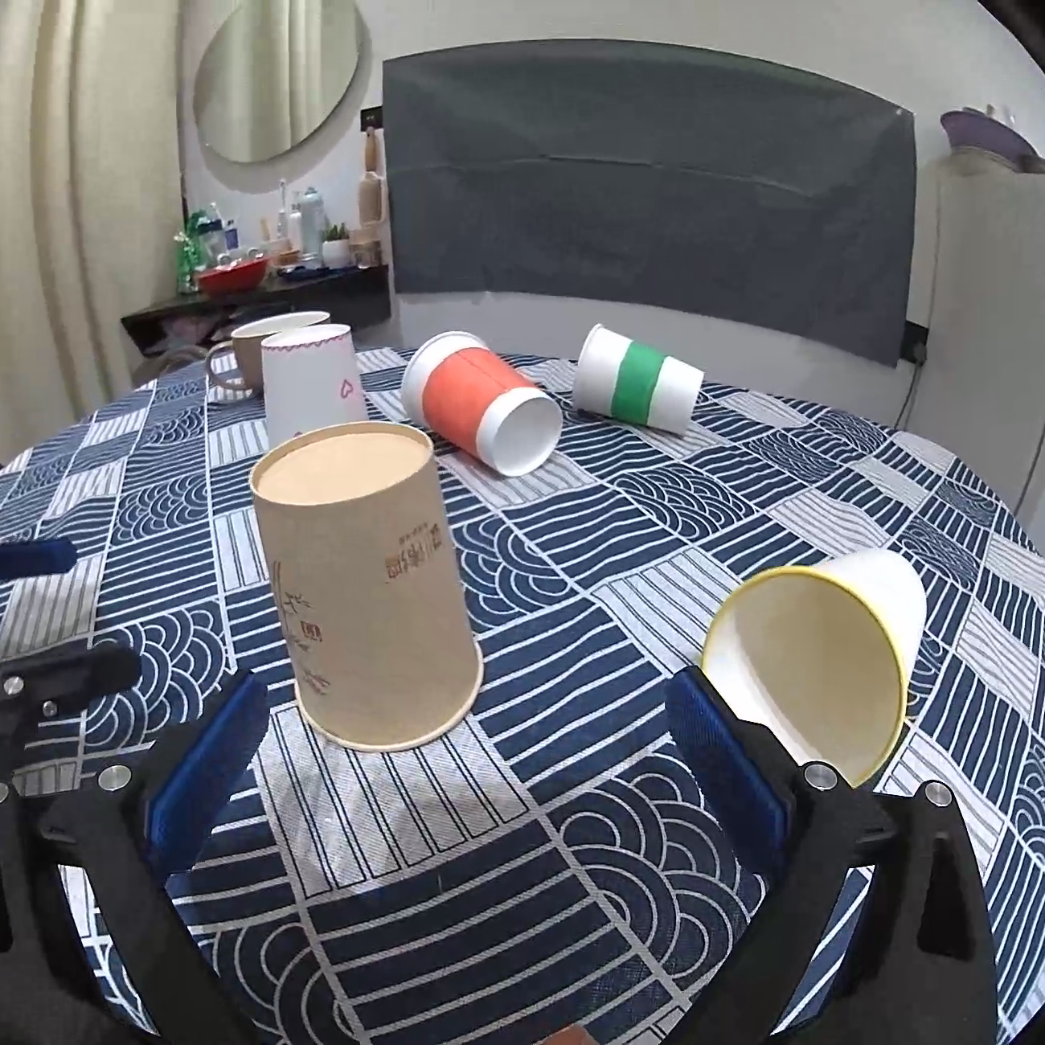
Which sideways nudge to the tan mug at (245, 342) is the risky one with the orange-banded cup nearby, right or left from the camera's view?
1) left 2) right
2

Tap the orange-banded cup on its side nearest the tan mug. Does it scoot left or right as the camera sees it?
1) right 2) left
1

